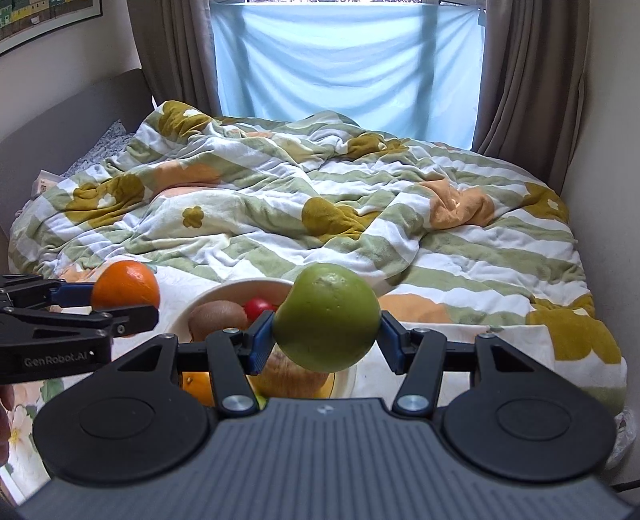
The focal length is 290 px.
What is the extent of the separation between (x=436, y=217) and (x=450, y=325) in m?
0.44

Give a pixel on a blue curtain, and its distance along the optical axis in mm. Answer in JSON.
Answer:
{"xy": [340, 72], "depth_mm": 1220}

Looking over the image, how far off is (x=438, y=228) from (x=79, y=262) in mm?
1015

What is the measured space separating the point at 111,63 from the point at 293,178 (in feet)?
4.32

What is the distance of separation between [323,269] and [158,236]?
73.6cm

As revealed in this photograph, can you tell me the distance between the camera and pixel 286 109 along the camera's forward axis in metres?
1.42

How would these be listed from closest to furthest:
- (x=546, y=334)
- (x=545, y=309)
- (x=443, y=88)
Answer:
(x=546, y=334) → (x=545, y=309) → (x=443, y=88)

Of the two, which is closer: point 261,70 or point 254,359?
point 254,359

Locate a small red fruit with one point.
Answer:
(258, 308)

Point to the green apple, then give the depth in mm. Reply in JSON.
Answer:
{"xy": [327, 315], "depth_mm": 109}

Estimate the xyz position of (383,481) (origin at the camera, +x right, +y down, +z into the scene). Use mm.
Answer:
(10, 38, 36)

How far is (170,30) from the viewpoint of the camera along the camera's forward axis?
102.1 cm

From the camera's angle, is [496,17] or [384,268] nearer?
[384,268]

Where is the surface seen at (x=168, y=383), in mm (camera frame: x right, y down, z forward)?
(-38, 34, 60)

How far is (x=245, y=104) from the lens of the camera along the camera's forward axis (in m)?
1.46

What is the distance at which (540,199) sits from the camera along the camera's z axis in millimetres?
786

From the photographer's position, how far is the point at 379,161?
0.96 metres

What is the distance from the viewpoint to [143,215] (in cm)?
81.4

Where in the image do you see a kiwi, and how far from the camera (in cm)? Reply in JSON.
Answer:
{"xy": [218, 317], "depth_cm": 27.8}

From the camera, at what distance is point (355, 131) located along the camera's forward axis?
1108 millimetres

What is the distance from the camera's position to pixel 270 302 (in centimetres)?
31.9

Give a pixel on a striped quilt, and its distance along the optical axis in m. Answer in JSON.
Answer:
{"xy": [279, 208], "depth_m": 0.725}
